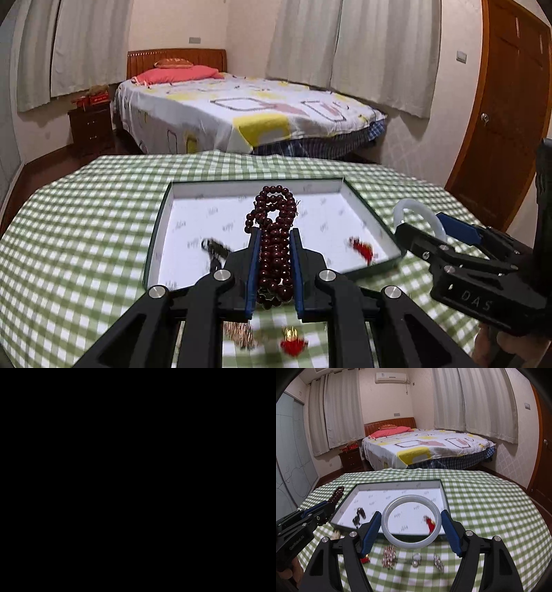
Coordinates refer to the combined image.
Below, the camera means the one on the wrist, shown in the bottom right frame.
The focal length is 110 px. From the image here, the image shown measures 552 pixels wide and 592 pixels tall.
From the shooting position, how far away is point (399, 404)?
2197 millimetres

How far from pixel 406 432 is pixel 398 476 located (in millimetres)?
1887

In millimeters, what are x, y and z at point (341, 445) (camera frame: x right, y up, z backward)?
(-1572, 942, -1928)

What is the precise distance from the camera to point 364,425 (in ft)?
6.397

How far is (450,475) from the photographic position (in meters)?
0.476

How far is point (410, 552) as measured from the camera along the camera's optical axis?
189mm

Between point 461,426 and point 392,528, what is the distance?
1.836m

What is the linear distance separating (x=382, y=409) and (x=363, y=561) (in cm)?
288.6

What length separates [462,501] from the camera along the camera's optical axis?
0.979ft

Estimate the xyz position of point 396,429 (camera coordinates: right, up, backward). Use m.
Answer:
(-0.306, 1.227, -2.023)

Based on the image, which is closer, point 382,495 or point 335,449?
point 382,495

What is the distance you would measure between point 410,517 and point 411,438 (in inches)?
38.16

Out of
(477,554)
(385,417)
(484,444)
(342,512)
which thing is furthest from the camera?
(385,417)

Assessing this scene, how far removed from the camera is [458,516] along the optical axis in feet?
0.830

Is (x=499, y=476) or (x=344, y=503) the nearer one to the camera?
(x=344, y=503)

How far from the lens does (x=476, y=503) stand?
28.1cm

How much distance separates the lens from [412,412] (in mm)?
2463

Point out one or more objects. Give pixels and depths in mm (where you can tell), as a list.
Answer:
- metallic beaded bracelet (389, 556)
- shallow open box (400, 485): 379 mm
- bed (428, 445): 684 mm
- small red tasselled charm (429, 522): 242 mm
- silver ring (416, 558)
